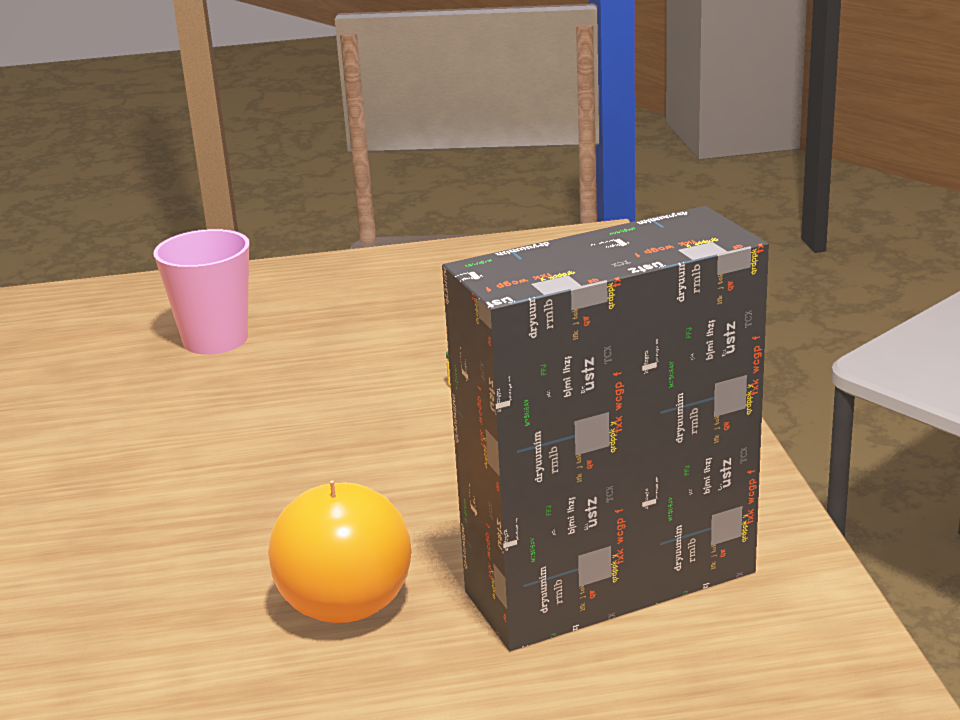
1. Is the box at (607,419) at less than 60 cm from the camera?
No.
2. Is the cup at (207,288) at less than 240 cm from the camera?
Yes.
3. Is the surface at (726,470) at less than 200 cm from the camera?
Yes.
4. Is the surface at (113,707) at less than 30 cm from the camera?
No.
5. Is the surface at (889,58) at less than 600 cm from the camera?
Yes.
